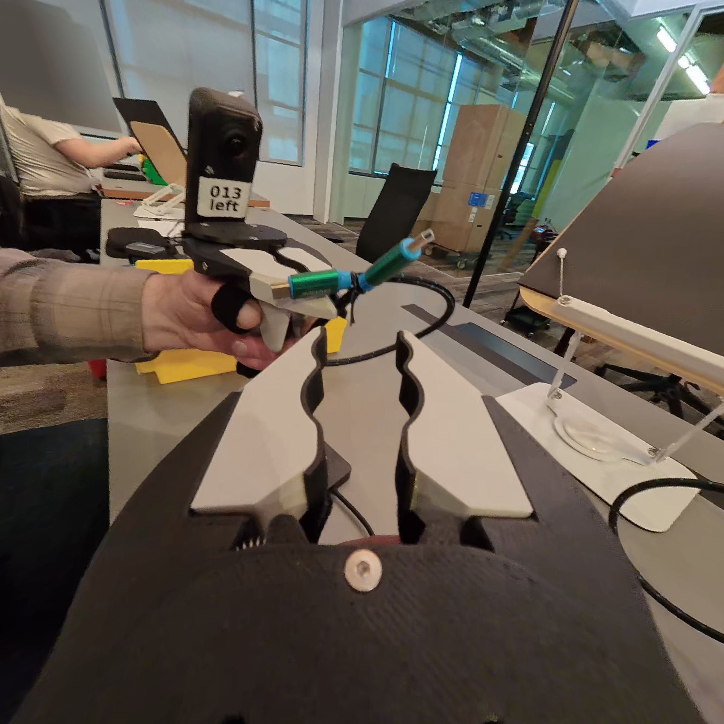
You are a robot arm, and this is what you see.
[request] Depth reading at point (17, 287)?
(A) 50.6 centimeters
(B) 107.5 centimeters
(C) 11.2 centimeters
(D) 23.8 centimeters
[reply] (D) 23.8 centimeters
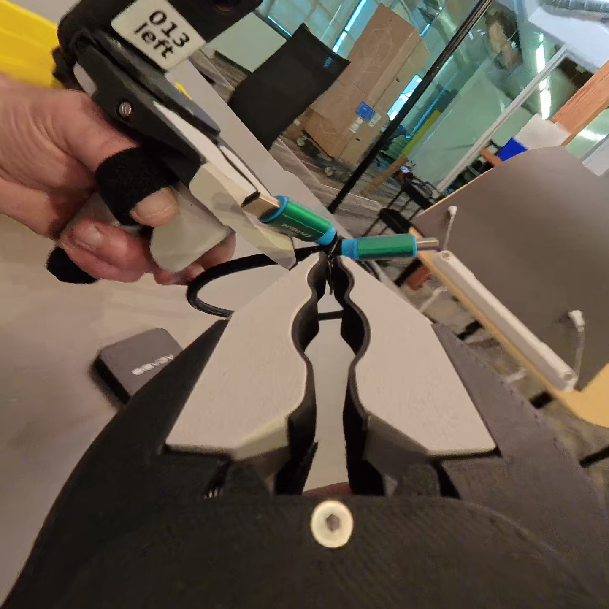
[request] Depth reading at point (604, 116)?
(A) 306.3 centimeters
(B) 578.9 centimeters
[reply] (A) 306.3 centimeters
